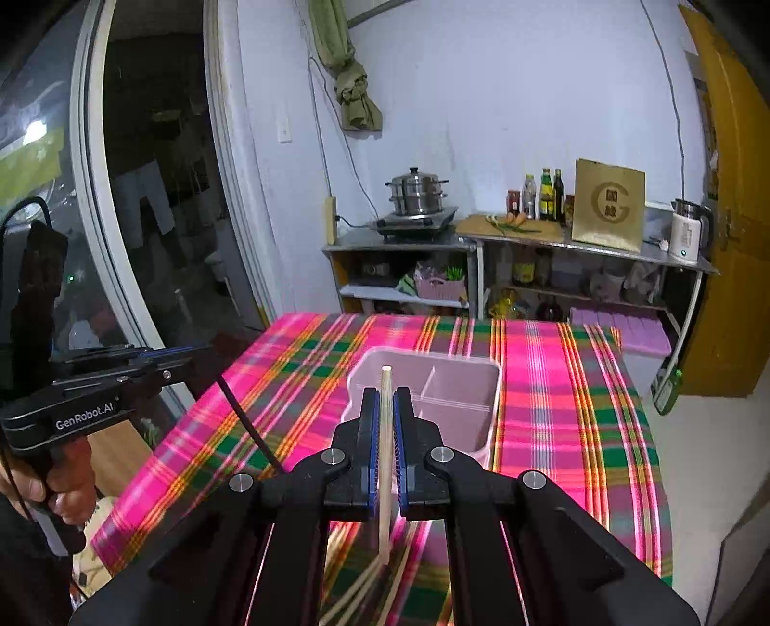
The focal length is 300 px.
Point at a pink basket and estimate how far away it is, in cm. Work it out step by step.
Location: (429, 288)
Edge pixels: (416, 288), (465, 290)
Span in pixels = √((465 − 416)² + (290 − 288)²) = 49 px
True span ≈ 21.8 cm
Depth = focal length × true span ÷ span in pixels = 300 × 21.8 ÷ 49 = 133.5 cm
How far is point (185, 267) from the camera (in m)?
2.50
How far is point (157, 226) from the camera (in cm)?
205.5
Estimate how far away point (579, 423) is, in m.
0.33
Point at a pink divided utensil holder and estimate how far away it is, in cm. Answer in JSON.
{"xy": [455, 392], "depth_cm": 31.4}
